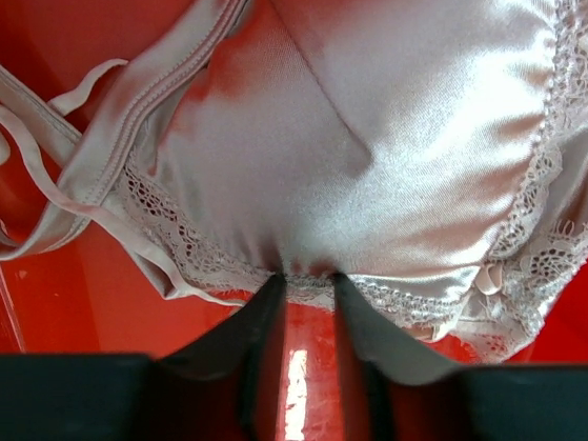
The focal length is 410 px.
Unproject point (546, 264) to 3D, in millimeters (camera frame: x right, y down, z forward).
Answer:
(91, 16, 144)

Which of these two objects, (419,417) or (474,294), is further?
(474,294)

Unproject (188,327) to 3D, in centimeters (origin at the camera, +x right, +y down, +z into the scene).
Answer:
(-4.8, 5.0, 18.9)

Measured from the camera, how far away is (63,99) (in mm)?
143

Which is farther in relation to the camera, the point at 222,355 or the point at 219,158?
the point at 219,158

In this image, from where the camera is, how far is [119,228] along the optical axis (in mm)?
147

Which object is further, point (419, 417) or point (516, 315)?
point (516, 315)

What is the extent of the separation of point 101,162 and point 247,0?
0.231 feet

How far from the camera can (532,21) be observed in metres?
0.10

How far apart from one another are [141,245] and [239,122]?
0.201 feet

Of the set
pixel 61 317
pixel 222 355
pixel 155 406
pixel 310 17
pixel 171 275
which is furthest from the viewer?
pixel 61 317

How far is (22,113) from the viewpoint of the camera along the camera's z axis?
14.2 centimetres

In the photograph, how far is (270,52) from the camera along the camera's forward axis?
11.0 centimetres

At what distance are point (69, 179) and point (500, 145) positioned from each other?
0.14 m

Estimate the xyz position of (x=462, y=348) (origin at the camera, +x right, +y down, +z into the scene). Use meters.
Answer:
(0.081, 0.062, 0.193)

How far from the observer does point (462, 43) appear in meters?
0.10

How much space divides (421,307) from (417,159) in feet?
0.19

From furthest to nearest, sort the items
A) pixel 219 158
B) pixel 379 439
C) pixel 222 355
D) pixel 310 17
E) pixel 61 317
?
1. pixel 61 317
2. pixel 219 158
3. pixel 310 17
4. pixel 222 355
5. pixel 379 439

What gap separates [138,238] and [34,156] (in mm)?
44

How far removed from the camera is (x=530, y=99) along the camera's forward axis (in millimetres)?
112

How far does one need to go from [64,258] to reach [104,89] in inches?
2.85

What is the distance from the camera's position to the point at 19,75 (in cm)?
14.2

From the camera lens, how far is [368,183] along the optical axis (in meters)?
0.12
